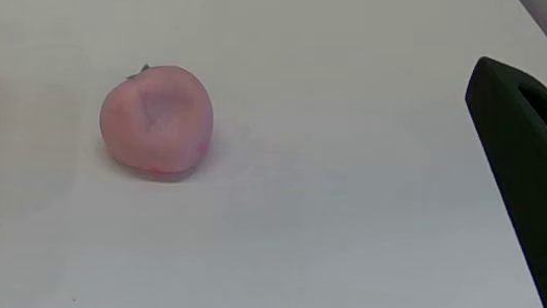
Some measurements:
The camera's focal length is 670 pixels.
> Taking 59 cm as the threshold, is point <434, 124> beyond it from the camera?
no
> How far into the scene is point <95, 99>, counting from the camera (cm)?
roughly 41.7 cm
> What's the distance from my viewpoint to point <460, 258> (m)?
roughly 0.351 m
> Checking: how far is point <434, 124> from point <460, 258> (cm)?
roughly 10.4 cm
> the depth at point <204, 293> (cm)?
roughly 31.7 cm
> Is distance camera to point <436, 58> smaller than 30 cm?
no
